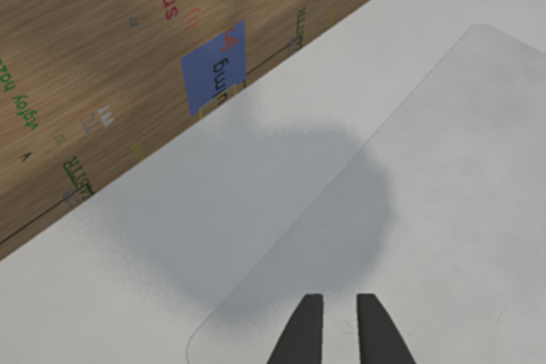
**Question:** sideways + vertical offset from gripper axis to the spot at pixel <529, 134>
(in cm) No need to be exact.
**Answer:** right 13 cm, up 2 cm

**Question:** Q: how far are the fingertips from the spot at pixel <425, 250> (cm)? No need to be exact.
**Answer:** approx. 11 cm

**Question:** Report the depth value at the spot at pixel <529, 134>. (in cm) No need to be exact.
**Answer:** approx. 33 cm

